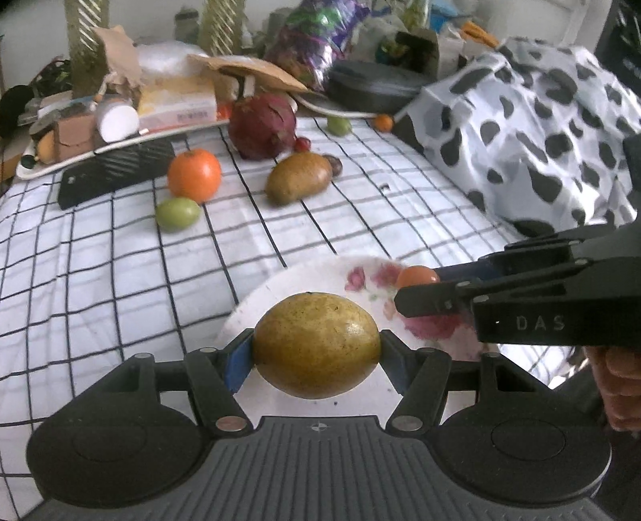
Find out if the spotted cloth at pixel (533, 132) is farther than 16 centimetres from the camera Yes.
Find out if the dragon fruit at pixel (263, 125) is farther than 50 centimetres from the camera No.
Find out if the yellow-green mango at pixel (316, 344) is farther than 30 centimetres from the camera No.
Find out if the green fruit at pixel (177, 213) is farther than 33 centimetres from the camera No.
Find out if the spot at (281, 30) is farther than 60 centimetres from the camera No.
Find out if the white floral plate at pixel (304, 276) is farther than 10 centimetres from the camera Yes.
